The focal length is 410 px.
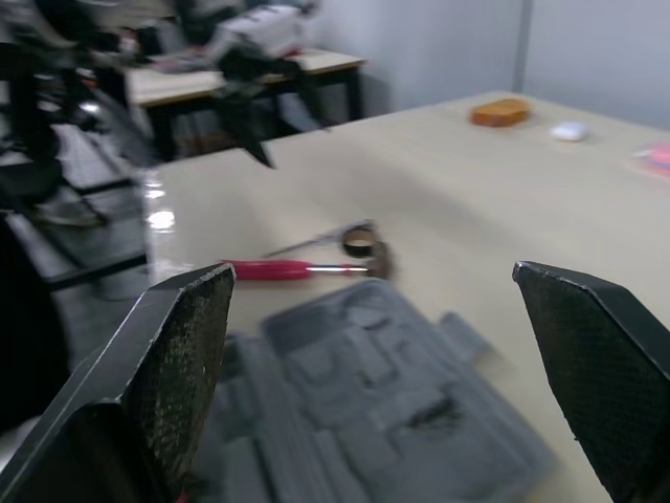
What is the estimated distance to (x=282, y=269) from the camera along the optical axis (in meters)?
0.404

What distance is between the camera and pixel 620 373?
0.211 feet

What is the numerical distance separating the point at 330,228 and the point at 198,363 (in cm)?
41.3

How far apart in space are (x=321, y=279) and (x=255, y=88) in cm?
18.3

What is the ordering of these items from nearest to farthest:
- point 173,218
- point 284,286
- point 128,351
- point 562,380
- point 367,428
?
point 128,351 → point 562,380 → point 367,428 → point 284,286 → point 173,218

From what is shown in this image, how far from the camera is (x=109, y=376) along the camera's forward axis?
0.186 feet

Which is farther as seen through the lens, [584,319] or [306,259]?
[306,259]

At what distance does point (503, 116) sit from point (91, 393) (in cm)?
76.4

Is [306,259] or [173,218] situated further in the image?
[173,218]

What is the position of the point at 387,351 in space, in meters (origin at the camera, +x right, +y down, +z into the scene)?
(0.040, 0.075, 0.308)

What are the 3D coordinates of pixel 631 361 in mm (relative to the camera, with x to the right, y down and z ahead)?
(46, 17, 62)

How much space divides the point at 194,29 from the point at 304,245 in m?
0.228

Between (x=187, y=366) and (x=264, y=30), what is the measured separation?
334mm

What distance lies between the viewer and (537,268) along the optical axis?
9.3 cm

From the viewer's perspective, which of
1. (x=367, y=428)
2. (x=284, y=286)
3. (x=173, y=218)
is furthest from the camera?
(x=173, y=218)

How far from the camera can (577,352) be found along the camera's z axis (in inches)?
3.00

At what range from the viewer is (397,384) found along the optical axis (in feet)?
0.931

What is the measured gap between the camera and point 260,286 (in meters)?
0.406

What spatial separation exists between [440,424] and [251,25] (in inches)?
12.98

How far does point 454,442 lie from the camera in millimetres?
246

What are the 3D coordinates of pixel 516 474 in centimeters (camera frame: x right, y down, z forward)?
(10.1, 12.4, 22.5)

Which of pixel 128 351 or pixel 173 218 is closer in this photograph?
pixel 128 351

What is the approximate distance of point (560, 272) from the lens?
0.281ft
